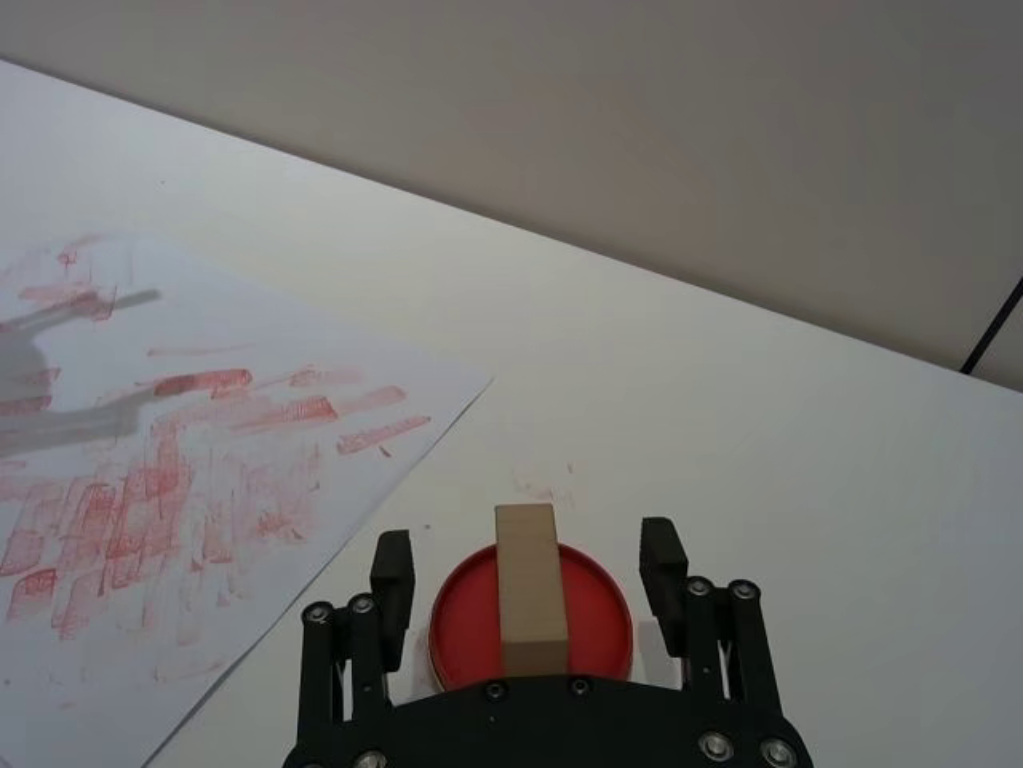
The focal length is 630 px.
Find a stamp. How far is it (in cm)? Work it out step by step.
Pixel: (528, 586)
Edges: (499, 591), (563, 587)
Size in the image = √((563 − 499)² + (591 − 587)²) = 64 px
True size ≈ 1.6 cm
Depth = focal length × true size ÷ size in the image = 630 × 1.6 ÷ 64 = 15.8 cm
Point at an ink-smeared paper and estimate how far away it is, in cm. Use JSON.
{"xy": [160, 480], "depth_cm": 24.2}
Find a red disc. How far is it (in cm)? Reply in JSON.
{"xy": [464, 616], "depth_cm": 19.7}
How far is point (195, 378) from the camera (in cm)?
28.5
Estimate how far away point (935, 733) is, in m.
0.19
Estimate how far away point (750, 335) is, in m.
0.32
